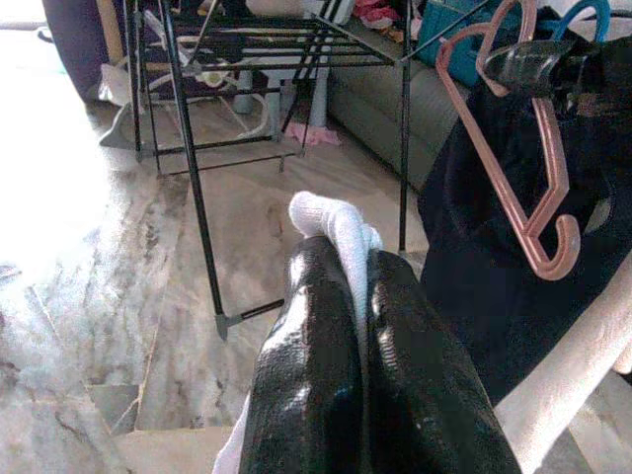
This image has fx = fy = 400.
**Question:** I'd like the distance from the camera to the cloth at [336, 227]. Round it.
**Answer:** about 8 cm

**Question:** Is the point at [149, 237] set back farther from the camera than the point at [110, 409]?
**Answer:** yes

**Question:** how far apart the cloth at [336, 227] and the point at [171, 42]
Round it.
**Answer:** about 71 cm

